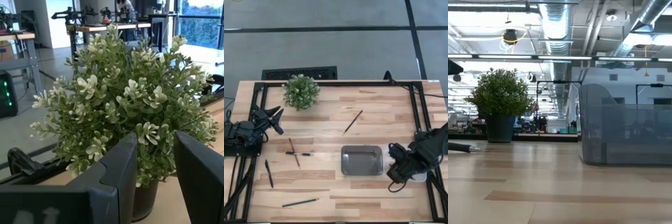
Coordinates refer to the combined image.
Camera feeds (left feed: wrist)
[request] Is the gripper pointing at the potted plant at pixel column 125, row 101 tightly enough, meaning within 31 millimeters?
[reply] Yes
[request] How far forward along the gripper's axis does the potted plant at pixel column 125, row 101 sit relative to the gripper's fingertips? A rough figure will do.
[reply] 8 centimeters
